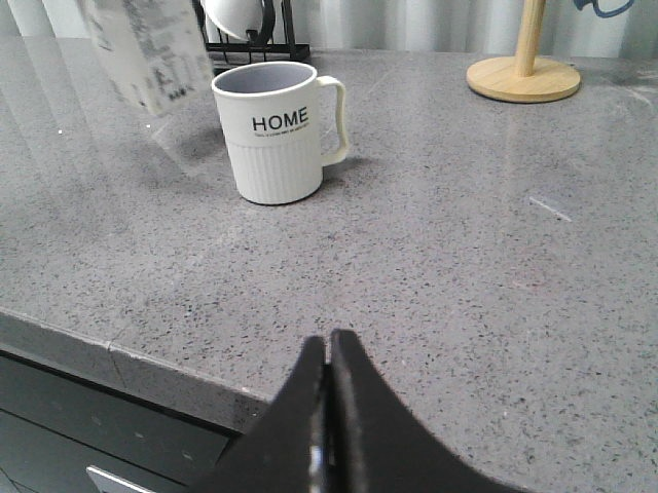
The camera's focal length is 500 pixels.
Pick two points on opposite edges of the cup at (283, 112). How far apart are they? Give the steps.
Real span ≈ 11.4 cm
Opposite edges: (271, 61), (305, 196)
Span in pixels = √((305 − 271)² + (196 − 61)²) = 139 px
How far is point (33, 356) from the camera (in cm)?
35.4
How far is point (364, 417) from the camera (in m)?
0.078
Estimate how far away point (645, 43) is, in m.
0.669
